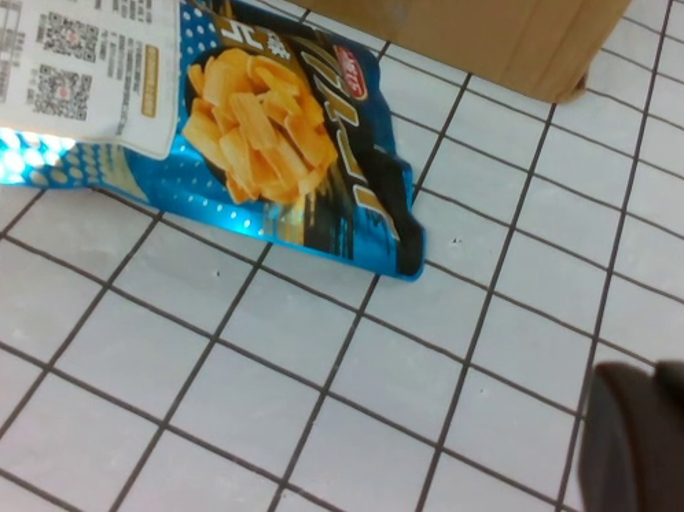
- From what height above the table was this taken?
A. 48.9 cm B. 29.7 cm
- B.
